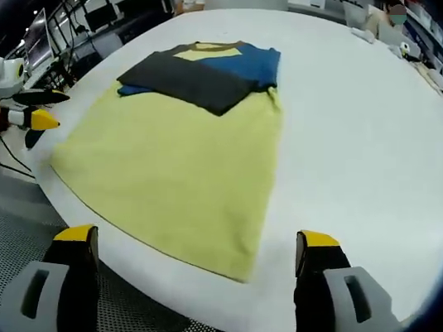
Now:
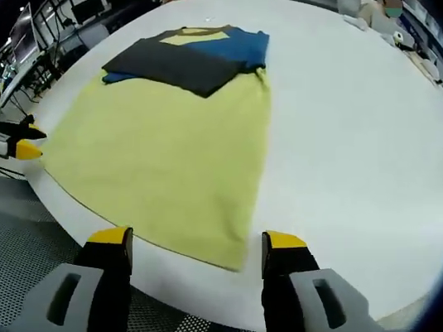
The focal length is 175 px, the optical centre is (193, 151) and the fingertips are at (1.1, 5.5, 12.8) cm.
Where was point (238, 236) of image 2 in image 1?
[247, 249]
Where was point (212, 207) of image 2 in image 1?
[222, 220]
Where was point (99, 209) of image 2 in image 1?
[112, 217]
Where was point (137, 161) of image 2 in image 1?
[150, 174]
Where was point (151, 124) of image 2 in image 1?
[166, 139]
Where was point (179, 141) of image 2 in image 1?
[192, 157]
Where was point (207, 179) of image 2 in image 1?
[219, 194]
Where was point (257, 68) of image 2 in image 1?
[269, 87]
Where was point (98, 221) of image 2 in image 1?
[111, 229]
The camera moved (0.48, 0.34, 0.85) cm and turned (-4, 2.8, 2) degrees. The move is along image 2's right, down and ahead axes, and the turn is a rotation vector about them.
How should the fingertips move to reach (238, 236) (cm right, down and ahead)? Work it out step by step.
Same point in image 1: (247, 249)
Lens distortion: too large to triangulate
Depth by eye: about 12.1 cm
Right of the camera: about 3.4 cm
Down from the camera: about 6.6 cm
Offset = (right, down, depth) - fingertips = (3.4, 6.6, 12.1) - (1.1, 5.5, 12.8) = (2.3, 1.1, -0.7) cm
Would the fingertips close on that exact spot? maybe
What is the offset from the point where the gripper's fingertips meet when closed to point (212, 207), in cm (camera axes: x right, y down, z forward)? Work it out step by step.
Same point in image 1: (222, 220)
Lens distortion: small
Corrected for the turn = (222, 220) rotated by (4, -2.8, -2) degrees = (215, 205)
Disparity in x = 215 - 212 = 3 px, too small to triangulate
Depth by eye: about 13.8 cm
Right of the camera: about 1.5 cm
Down from the camera: about 4.6 cm
Offset = (right, down, depth) - fingertips = (1.5, 4.6, 13.8) - (1.1, 5.5, 12.8) = (0.4, -0.9, 1.0) cm
Would the fingertips close on that exact spot? maybe
